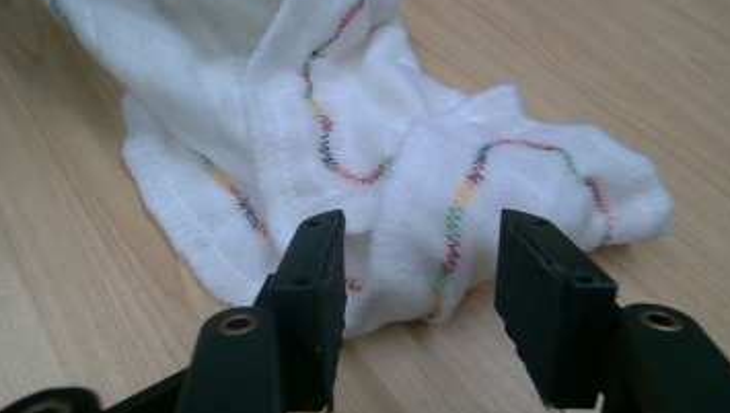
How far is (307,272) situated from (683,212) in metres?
0.191

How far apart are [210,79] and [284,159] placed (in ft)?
0.144

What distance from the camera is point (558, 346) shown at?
0.070 metres

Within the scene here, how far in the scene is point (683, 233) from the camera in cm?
18.6

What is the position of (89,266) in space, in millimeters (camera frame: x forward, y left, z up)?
(160, 96, -21)

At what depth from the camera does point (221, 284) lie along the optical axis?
0.159 metres

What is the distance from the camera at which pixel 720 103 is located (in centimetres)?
23.4

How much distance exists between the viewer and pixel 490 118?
16.8 cm

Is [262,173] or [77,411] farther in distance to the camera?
[262,173]

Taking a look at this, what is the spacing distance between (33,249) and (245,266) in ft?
0.244

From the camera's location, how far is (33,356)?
0.143 m

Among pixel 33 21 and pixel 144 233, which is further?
pixel 33 21

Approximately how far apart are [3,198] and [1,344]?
58 millimetres

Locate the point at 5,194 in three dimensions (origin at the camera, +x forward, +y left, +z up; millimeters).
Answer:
(174, 135, 5)

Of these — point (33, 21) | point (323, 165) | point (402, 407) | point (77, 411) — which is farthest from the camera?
point (33, 21)

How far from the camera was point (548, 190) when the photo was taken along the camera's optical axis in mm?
136

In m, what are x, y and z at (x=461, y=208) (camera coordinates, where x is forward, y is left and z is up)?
(0.125, -0.027, -0.001)

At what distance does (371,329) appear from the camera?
0.149 m

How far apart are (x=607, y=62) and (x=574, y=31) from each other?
0.095 ft

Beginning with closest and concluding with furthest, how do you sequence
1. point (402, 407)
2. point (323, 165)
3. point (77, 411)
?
point (77, 411) < point (402, 407) < point (323, 165)

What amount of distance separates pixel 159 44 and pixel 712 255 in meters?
0.239

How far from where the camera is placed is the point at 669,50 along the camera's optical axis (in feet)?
0.844

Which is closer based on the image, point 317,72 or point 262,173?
point 262,173
